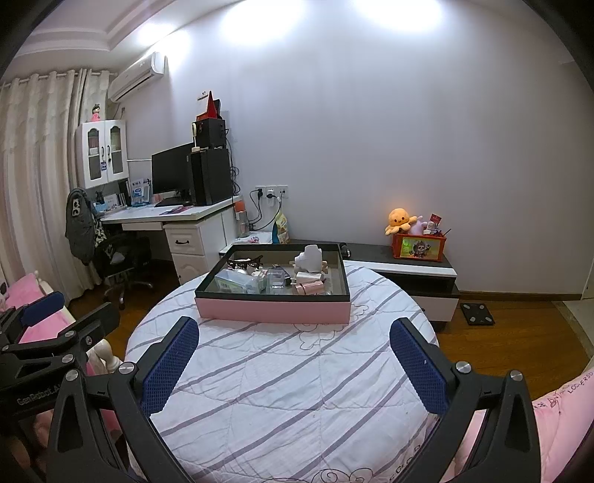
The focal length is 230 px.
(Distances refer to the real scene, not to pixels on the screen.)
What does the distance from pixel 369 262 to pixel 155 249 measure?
2.182 meters

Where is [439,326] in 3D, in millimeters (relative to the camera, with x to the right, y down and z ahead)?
(953, 468, 1217)

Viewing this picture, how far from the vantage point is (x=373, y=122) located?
47.93 inches

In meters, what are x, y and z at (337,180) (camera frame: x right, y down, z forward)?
(0.296, -0.490, 1.441)

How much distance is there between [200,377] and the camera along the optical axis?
279mm

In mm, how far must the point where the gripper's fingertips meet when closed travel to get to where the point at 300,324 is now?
275

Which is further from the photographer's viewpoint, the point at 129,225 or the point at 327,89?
the point at 129,225

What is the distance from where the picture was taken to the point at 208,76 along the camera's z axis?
53.20 inches

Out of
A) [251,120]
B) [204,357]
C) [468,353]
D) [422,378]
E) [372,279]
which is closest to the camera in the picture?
[422,378]

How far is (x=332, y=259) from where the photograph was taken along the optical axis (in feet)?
1.910

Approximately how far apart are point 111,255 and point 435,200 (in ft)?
8.137

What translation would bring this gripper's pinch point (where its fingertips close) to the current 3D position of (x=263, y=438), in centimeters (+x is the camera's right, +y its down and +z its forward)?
(-3.4, 17.1, 6.7)

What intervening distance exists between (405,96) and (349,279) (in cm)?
134.9

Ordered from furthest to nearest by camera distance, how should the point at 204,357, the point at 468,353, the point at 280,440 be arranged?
the point at 468,353 → the point at 204,357 → the point at 280,440

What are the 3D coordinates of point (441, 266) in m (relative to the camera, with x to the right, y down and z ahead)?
(0.889, 0.071, 1.158)

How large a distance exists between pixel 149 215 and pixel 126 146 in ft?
4.295

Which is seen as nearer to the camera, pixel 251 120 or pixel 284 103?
pixel 284 103

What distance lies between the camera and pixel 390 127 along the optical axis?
1.197 m

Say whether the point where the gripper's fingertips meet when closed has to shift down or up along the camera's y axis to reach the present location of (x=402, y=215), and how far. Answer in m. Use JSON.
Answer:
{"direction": "up", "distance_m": 0.272}

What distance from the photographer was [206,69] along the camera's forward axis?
1326 mm

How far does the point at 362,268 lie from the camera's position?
563 millimetres

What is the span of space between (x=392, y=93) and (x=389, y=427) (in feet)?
5.306

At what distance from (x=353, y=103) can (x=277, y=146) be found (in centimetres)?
60.6

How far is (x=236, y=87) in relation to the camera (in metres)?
1.344

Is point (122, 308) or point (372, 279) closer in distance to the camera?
point (372, 279)

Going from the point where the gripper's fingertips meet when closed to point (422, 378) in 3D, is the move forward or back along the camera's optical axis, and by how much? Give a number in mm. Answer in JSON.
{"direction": "back", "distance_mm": 59}

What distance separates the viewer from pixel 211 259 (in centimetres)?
138.1
